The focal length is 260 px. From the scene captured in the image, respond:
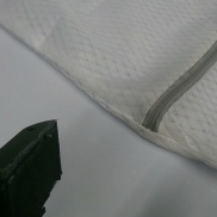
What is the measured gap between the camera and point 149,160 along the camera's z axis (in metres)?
0.161

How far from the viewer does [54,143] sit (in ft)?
0.312

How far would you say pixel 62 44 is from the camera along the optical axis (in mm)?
216

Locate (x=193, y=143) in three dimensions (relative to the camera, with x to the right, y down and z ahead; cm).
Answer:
(5.5, 2.3, 16.2)

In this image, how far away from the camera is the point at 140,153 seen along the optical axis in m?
0.164

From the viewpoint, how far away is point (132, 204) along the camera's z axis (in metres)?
0.148

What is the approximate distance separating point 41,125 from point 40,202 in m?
0.026

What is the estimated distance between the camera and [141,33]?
0.710 ft

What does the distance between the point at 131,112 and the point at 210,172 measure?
0.065m

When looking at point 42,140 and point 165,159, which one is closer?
point 42,140

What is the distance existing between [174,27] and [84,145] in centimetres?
12.6

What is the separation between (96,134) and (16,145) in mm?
96

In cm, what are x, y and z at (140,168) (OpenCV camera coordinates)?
(2.0, 3.7, 15.9)

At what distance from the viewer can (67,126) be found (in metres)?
0.179

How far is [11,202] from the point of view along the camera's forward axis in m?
0.068

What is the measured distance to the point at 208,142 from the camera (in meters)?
0.162

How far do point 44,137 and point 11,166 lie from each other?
0.065 ft

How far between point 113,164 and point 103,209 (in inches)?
1.10

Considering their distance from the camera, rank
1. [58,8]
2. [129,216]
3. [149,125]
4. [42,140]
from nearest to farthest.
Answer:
[42,140] < [129,216] < [149,125] < [58,8]

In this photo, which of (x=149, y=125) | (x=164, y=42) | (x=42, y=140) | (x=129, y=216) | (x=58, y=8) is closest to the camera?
(x=42, y=140)

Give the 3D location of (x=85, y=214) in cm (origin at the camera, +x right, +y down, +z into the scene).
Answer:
(-1.3, 6.0, 14.8)

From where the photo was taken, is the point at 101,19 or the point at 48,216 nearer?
the point at 48,216

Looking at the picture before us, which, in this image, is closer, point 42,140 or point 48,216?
point 42,140
